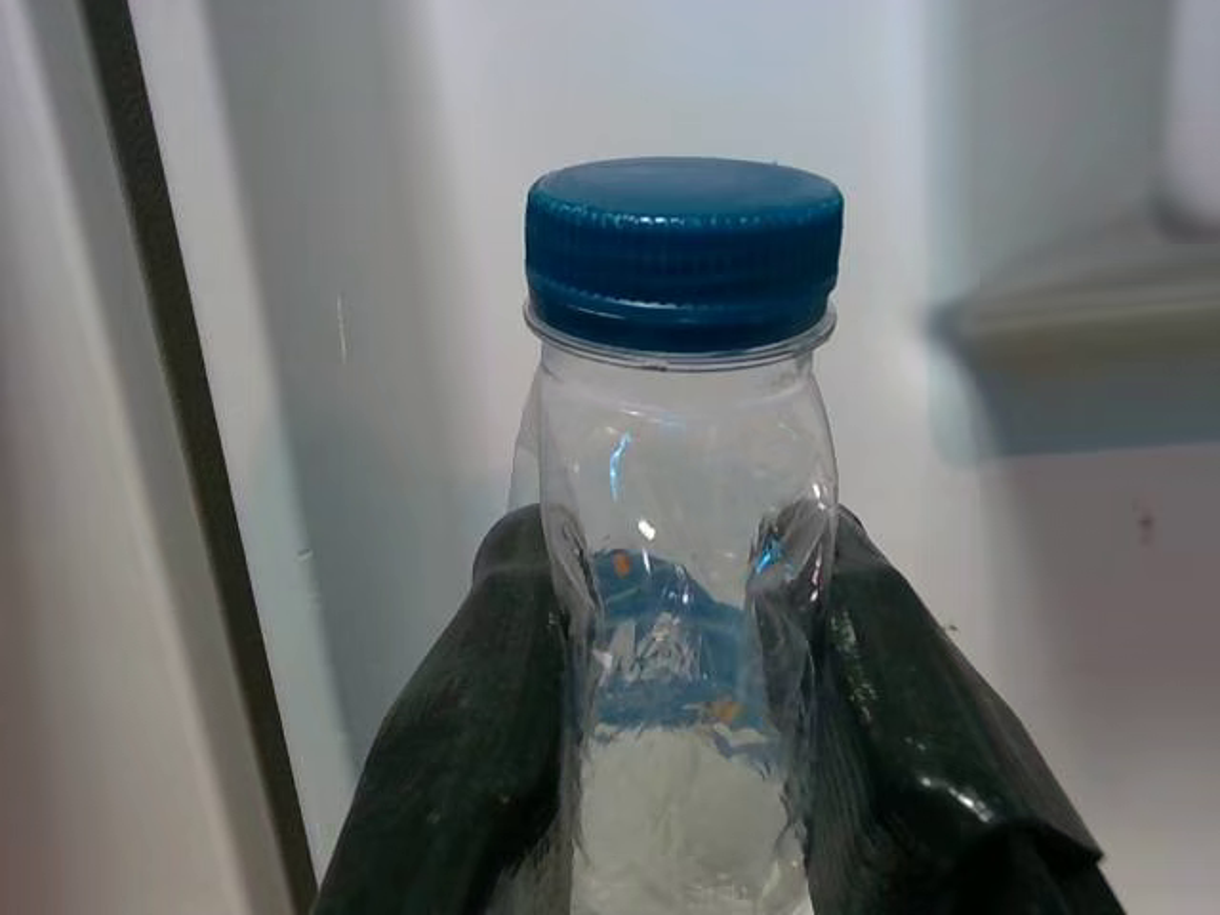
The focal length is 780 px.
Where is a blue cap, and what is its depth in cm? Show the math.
Pixel: (654, 256)
Endpoints: (527, 256), (837, 256)
Size in the image = 837 - 527 = 310 px
True size ≈ 2.7 cm
Depth = focal length · true size / size in the image = 780 · 2.7 / 310 = 6.8 cm
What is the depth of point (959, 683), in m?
0.064
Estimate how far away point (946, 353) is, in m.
0.160
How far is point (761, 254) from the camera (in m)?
0.062
